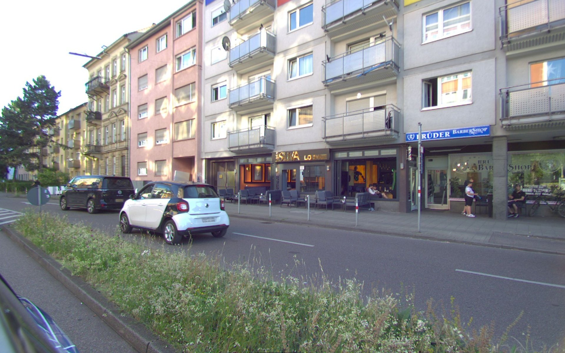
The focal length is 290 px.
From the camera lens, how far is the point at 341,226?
10.0m

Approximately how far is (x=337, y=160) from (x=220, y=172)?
11.2 m

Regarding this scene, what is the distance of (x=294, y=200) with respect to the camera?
1598 centimetres

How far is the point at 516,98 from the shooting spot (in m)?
10.0

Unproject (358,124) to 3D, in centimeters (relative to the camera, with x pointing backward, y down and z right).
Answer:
(-1349, -229, 370)

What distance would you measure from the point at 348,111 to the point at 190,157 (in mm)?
14366

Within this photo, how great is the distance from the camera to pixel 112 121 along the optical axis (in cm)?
3425

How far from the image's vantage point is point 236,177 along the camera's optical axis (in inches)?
812

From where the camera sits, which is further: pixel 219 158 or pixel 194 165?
pixel 194 165

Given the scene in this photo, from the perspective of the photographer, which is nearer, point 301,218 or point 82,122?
point 301,218

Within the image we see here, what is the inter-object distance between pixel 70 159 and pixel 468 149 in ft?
169

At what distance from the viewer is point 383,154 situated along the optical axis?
13951mm

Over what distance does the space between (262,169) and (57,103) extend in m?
35.2

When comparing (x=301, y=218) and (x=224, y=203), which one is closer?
(x=224, y=203)

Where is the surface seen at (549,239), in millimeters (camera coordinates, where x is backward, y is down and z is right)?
(-7701, 1642, 7115)

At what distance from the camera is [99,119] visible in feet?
121

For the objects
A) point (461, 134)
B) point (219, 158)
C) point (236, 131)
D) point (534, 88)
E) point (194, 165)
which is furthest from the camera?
point (194, 165)

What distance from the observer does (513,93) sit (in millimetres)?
10400

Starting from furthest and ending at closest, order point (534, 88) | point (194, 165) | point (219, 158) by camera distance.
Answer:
point (194, 165) > point (219, 158) > point (534, 88)

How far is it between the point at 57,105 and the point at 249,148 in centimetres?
3629

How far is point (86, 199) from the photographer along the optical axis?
1434 cm

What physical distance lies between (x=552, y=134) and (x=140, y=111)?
31.6m

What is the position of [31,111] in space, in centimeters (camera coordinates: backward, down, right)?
(-3748, -792, -3149)
